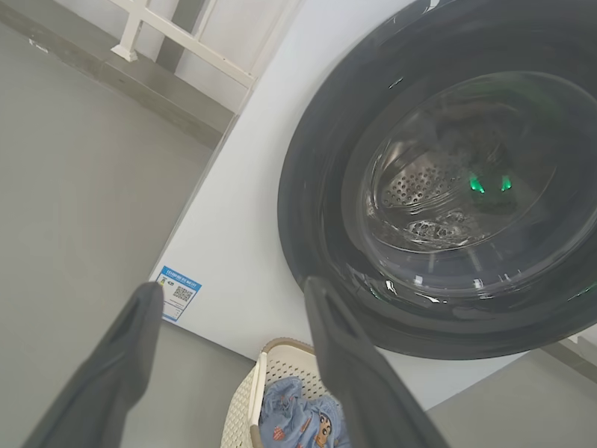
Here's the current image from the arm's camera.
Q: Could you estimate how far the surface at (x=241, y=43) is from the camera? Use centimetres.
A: 123.4 centimetres
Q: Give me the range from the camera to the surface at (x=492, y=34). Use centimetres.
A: 36.5 centimetres
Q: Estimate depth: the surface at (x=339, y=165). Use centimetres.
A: 43.7 centimetres
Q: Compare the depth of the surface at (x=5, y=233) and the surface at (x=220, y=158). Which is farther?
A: the surface at (x=5, y=233)
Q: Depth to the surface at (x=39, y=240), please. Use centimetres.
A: 57.6 centimetres
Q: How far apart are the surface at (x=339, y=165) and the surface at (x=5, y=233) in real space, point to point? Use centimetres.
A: 54.7 centimetres
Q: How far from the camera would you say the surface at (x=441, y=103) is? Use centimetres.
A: 43.8 centimetres
